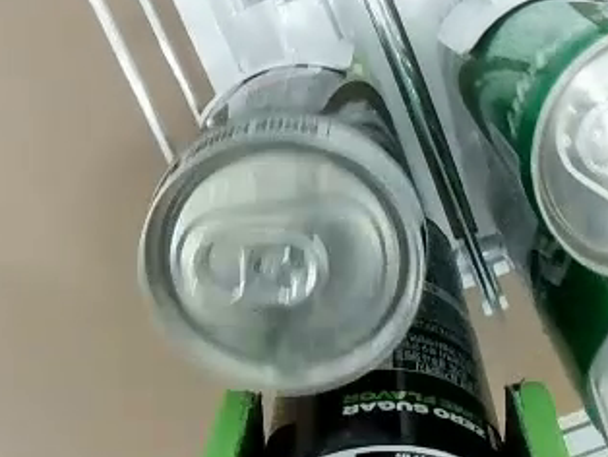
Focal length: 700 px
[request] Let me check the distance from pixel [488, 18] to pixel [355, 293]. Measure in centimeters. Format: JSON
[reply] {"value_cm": 10.0}
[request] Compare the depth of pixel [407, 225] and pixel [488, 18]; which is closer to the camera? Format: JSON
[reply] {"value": "pixel [407, 225]"}
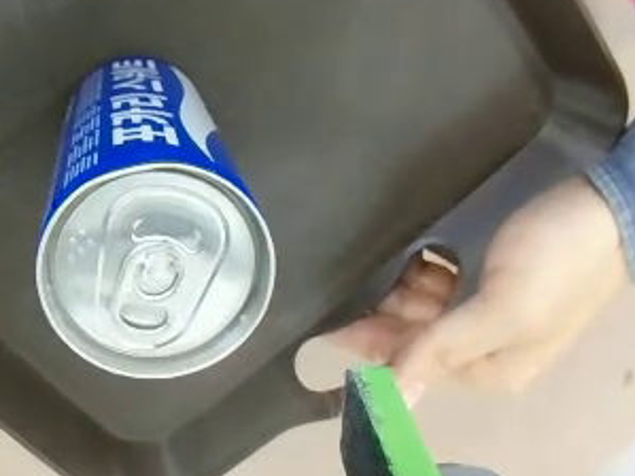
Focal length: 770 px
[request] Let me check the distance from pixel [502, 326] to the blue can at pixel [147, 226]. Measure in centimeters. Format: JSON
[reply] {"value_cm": 15.8}
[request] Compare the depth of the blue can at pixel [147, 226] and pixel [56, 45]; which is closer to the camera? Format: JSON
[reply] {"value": "blue can at pixel [147, 226]"}
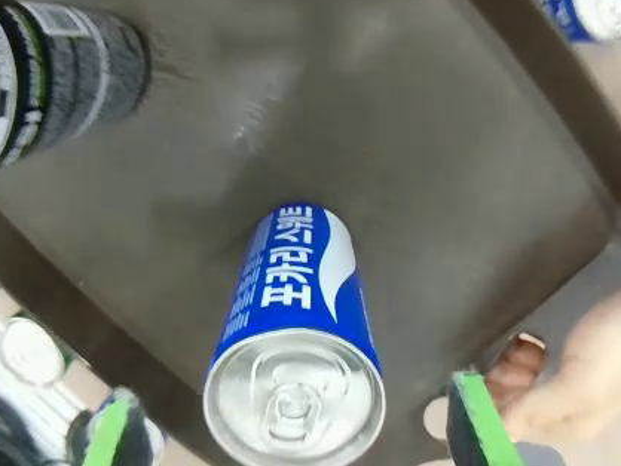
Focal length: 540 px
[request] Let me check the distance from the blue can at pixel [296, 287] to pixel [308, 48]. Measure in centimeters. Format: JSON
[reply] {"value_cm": 12.6}
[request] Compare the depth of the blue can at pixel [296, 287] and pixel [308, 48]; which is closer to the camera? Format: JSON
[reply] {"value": "blue can at pixel [296, 287]"}
